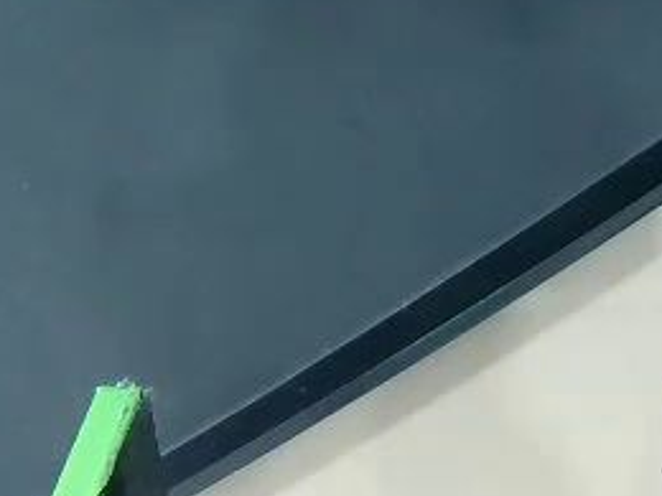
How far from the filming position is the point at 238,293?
0.851 feet

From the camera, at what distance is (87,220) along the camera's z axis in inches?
10.60

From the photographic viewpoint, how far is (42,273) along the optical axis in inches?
10.71

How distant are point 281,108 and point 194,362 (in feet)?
0.251

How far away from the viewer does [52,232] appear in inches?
10.69

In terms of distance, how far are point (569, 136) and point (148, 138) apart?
12.0 centimetres

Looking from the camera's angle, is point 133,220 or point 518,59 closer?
point 518,59

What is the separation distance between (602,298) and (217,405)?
111 millimetres

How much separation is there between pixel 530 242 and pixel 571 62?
0.051 metres

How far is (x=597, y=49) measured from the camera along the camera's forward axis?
0.241 m

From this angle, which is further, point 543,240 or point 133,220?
point 133,220

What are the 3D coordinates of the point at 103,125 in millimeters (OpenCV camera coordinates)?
(-69, -35, 269)

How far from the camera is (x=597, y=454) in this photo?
0.796 feet

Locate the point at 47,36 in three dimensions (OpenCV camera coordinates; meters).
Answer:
(-0.089, -0.064, 0.273)

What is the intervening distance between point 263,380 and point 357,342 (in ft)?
0.097

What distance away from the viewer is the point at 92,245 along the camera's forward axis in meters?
0.269

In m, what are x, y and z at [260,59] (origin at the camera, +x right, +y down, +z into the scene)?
(-0.020, -0.053, 0.259)

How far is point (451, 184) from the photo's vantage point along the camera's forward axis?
248 millimetres

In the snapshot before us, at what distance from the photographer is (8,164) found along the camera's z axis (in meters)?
0.275

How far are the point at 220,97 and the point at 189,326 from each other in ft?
0.217
